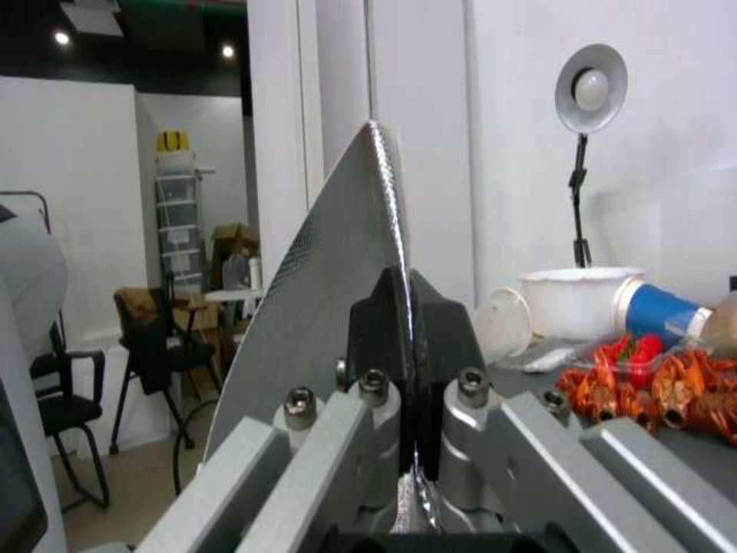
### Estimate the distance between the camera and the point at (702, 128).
0.78m

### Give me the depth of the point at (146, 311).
2.35m

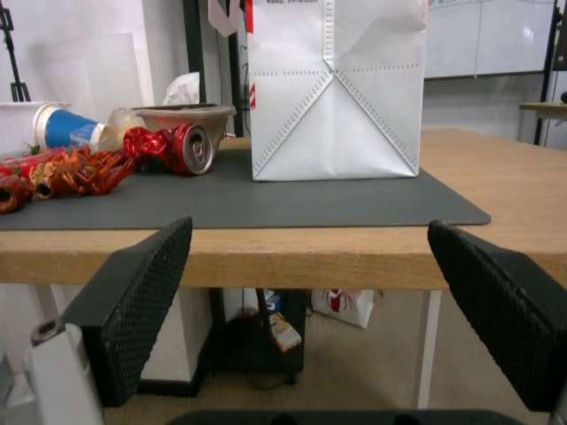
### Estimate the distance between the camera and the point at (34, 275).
0.21m

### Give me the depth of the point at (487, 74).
2.31m

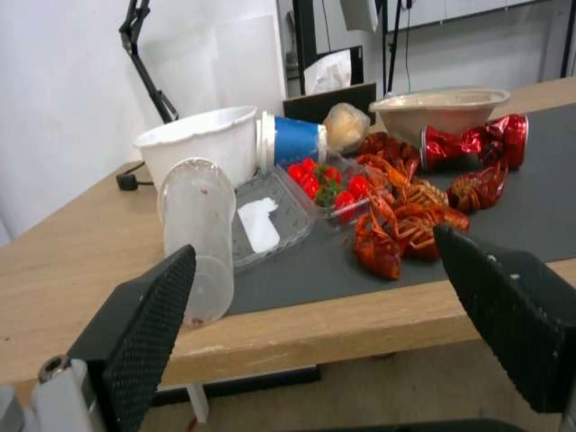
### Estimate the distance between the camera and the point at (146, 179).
0.66m

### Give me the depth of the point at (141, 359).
0.08m

